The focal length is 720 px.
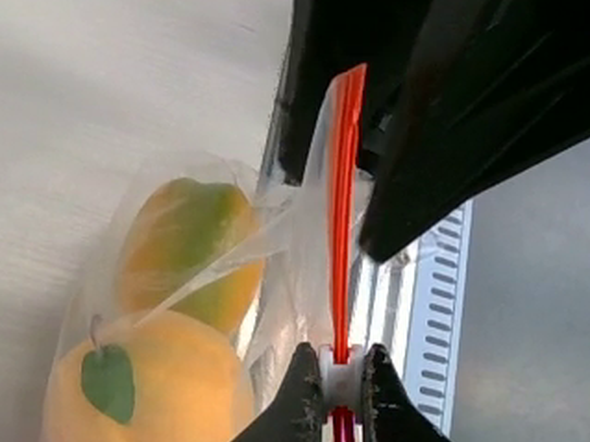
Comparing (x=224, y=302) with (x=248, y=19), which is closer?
(x=224, y=302)

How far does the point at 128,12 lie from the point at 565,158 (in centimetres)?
34.1

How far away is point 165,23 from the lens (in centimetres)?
45.5

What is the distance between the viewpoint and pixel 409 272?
468 mm

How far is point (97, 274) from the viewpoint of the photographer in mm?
382

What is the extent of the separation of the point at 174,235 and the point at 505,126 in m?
0.196

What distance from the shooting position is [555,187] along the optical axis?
0.548 metres

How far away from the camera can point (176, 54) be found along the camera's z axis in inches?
17.75

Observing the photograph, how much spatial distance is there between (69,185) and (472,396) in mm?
277

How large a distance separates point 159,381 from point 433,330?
23.4cm

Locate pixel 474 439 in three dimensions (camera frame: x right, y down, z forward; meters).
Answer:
(0.115, 0.140, 0.449)

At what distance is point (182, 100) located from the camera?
442 mm

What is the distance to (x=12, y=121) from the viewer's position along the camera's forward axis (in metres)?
0.398

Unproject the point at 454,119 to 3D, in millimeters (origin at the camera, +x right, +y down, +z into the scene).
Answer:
(36, -23, 164)

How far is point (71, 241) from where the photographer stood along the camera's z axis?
1.277ft

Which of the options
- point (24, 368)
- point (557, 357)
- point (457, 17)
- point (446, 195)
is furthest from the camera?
point (557, 357)

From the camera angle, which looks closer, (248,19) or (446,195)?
(446,195)
